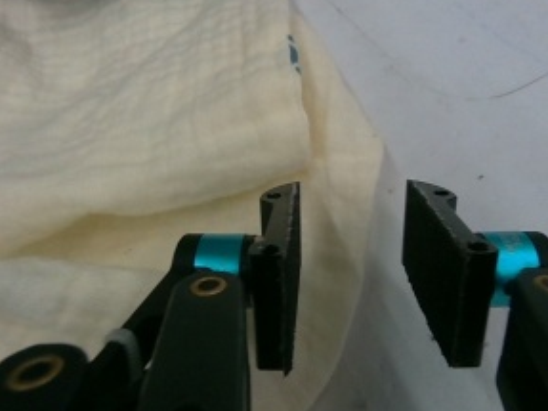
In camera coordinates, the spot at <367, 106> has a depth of 14.1 cm.
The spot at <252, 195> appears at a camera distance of 12.0 cm.
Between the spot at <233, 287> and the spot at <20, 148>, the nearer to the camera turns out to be the spot at <233, 287>.
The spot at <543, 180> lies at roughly 11.6 cm from the camera.
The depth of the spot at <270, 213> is 9.0 cm.
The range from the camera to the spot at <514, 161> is 12.1 cm.
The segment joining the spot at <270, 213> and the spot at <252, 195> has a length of 3.1 cm.
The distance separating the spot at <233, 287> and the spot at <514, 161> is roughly 10.0 cm.
